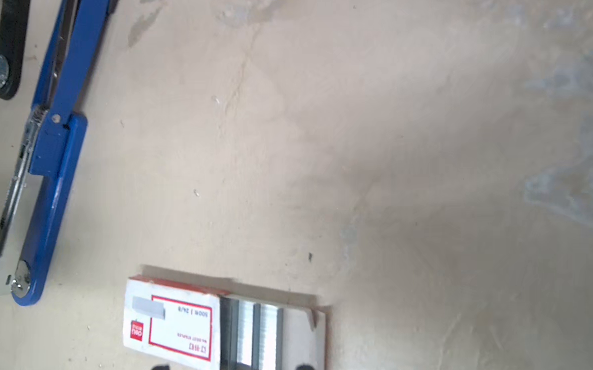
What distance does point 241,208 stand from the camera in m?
0.183

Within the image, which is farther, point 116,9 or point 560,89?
point 116,9

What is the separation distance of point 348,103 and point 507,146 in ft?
0.210

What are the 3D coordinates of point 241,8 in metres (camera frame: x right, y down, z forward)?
(-0.033, -0.095, 0.194)

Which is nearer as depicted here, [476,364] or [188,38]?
[476,364]

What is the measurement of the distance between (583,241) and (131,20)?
26.4 centimetres

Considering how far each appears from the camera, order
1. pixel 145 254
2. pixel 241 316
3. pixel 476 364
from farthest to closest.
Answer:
pixel 145 254, pixel 241 316, pixel 476 364

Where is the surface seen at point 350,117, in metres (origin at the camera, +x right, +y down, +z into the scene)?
(0.024, -0.030, 0.169)

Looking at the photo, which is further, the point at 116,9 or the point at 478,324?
the point at 116,9

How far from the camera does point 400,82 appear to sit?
0.164 meters

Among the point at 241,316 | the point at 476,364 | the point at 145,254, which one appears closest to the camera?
the point at 476,364

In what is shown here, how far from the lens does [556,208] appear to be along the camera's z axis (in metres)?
0.143

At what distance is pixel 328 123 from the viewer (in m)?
0.172

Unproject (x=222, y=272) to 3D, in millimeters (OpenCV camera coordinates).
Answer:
(-43, 46, 184)

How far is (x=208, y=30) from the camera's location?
0.201m

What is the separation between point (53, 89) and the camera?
0.210 meters

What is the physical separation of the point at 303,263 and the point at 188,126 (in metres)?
0.103

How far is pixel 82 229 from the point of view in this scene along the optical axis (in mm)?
224

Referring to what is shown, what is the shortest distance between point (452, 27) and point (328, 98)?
0.056m

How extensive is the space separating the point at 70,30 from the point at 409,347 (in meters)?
0.264

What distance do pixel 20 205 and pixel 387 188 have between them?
0.803 ft

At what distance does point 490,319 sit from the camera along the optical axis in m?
0.145

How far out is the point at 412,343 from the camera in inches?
5.99
